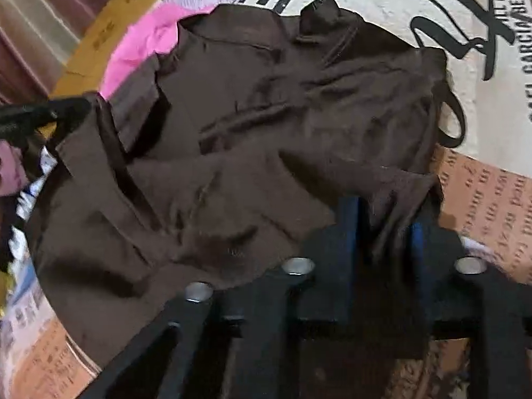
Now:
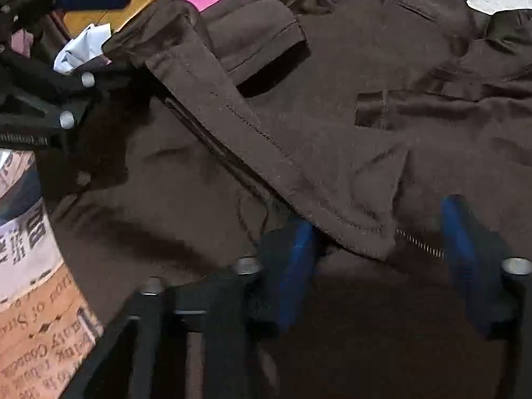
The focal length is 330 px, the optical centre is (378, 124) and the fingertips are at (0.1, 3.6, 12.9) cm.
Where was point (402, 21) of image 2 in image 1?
[225, 54]
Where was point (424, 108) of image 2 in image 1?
[248, 123]
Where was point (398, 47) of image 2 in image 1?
[226, 77]
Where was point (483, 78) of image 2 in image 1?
[298, 77]
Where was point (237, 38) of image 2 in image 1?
[125, 114]
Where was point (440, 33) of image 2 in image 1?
[255, 53]
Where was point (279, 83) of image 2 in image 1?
[160, 136]
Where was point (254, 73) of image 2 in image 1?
[137, 137]
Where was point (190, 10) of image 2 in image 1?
[102, 99]
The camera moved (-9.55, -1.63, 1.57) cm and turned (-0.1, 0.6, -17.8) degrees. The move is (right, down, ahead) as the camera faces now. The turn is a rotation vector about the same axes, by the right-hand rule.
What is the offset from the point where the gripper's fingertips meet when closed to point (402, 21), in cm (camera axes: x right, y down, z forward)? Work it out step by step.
In image 1: (225, 54)
Lens distortion: too large to triangulate
Depth by eye ≈ 17.5 cm
Right of the camera ≈ 1.3 cm
Down from the camera ≈ -5.7 cm
From the fingertips = (right, down, depth) − fingertips = (1.3, -5.7, 17.5) − (0.1, 3.6, 12.9) = (1.2, -9.3, 4.6) cm
Is that point where the fingertips would close? no
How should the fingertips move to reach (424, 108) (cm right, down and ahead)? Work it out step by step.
In image 1: (248, 123)
Lens distortion: small
Corrected for the turn = (248, 123) rotated by (0.1, -0.6, 17.8) degrees = (251, 82)
Parallax in x = 251 − 424 = -173 px
Pixels from centre = 251 − 378 = -127 px
Depth = (focal length × move right − pixels from centre × move ahead) ÷ parallax = (330 × (-9.55) − (-127) × 1.57) ÷ (-173) = (-3151.5 − (-199.39)) ÷ (-173) = -2952.11 ÷ (-173) = 17.1 cm
Right of the camera = (x − centre x) × depth ÷ focal length = (424 − 378) × 17.1 ÷ 330 = 2.4 cm
Down from the camera = (y − centre y) × depth ÷ focal length = (108 − 124) × 17.1 ÷ 330 = -0.8 cm
From the fingertips = (right, down, depth) − fingertips = (2.4, -0.8, 17.1) − (0.1, 3.6, 12.9) = (2.3, -4.4, 4.2) cm
Is that point where the fingertips would close? no
